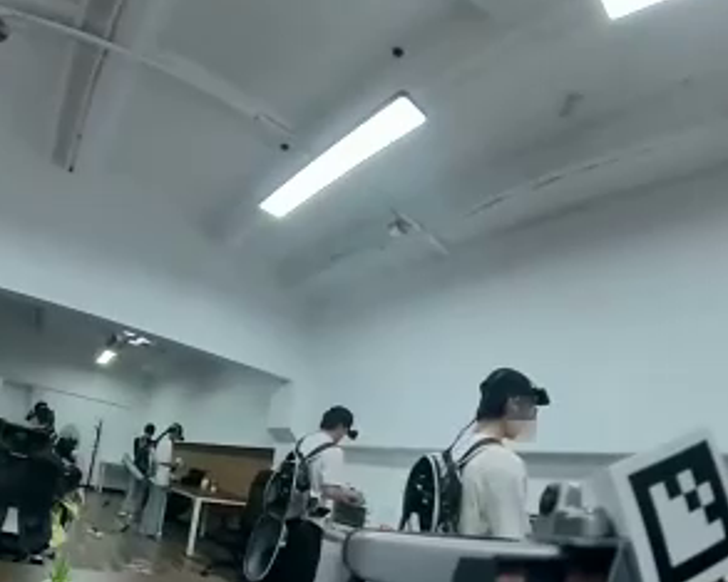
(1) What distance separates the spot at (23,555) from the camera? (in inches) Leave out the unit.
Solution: 44.0
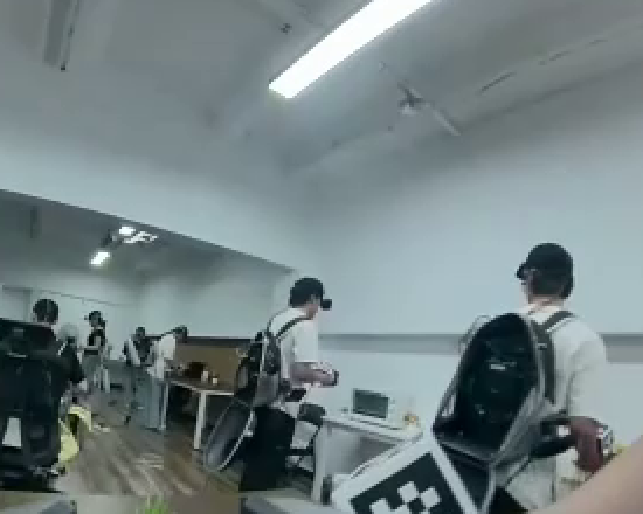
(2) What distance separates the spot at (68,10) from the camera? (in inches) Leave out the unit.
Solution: 76.0
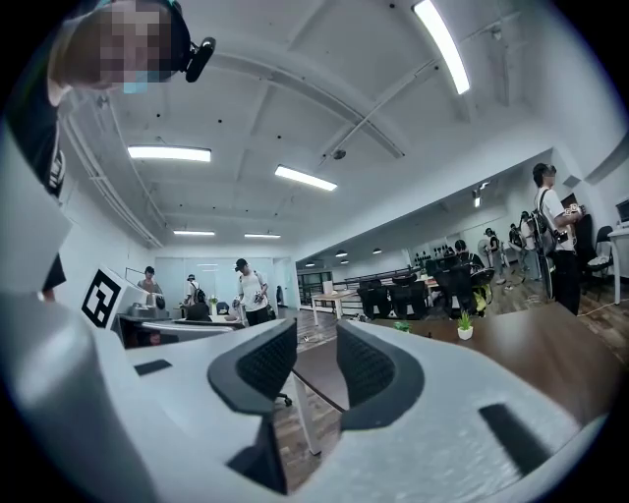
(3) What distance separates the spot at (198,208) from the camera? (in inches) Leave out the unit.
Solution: 159.9
